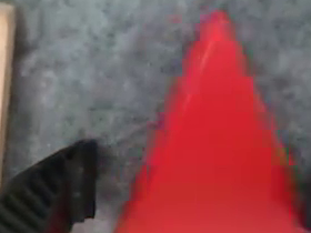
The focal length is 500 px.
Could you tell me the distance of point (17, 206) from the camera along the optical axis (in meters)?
0.098

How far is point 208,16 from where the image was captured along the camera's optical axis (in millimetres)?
108

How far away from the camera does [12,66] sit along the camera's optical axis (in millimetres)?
107

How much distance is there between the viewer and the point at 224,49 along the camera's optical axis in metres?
0.104

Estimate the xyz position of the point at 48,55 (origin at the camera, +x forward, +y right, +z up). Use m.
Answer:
(0.107, -0.023, 0.013)

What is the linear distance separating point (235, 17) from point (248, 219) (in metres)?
0.048

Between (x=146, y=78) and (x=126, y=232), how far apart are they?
0.037 metres

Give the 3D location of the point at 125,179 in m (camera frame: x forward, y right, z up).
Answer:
(0.121, -0.007, -0.015)

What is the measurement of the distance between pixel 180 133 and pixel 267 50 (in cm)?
2.6

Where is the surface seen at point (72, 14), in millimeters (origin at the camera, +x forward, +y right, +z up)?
(105, -17, 21)

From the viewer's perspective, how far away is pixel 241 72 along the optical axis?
10.7 centimetres

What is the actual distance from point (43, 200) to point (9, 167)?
0.066ft

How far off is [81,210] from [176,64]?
0.038 metres

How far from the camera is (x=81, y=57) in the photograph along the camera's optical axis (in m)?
0.108

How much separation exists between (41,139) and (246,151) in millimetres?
46

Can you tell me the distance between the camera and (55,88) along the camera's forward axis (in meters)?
0.111

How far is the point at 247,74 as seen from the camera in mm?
108

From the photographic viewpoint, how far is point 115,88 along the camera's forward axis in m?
0.112
